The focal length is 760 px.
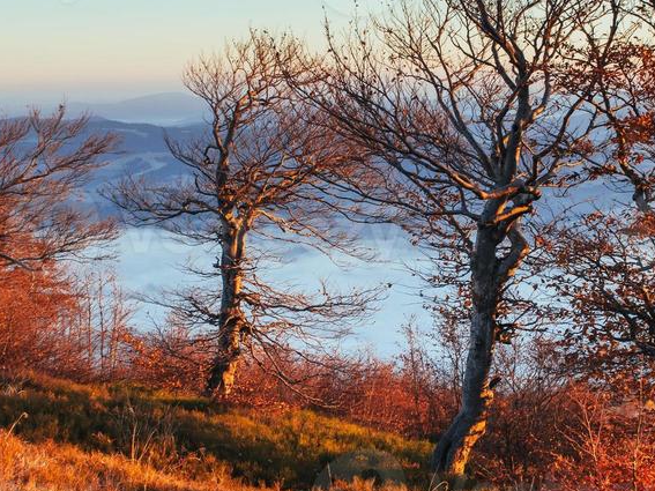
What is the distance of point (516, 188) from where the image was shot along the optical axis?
13.3m

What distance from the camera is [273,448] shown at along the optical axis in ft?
44.6

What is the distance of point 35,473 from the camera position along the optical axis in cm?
949

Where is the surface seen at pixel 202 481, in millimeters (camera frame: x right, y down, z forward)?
(-1725, 3390, 11275)

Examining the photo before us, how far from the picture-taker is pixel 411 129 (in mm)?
14355

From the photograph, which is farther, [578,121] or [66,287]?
[66,287]

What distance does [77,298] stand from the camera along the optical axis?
5148 centimetres

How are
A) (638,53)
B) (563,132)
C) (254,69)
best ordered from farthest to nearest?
(254,69) > (563,132) > (638,53)

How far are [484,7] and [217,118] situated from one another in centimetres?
991

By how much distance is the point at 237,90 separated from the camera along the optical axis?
2178cm

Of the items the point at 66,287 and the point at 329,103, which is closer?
the point at 329,103

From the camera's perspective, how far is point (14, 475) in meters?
9.27

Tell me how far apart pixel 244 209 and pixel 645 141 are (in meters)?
13.0

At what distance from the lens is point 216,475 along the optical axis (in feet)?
38.5

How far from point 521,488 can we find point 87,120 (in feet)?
81.7

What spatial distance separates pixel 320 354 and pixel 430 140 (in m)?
12.8

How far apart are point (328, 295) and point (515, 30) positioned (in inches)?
426

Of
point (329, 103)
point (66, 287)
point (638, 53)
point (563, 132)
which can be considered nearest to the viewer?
point (638, 53)

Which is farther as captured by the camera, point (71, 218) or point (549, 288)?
point (71, 218)

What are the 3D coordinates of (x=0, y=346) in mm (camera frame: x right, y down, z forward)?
(-16891, 5346, 43251)

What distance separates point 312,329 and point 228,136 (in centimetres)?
609

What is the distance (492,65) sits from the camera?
1423 centimetres

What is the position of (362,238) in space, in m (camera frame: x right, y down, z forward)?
(1.17, -0.22, 23.56)
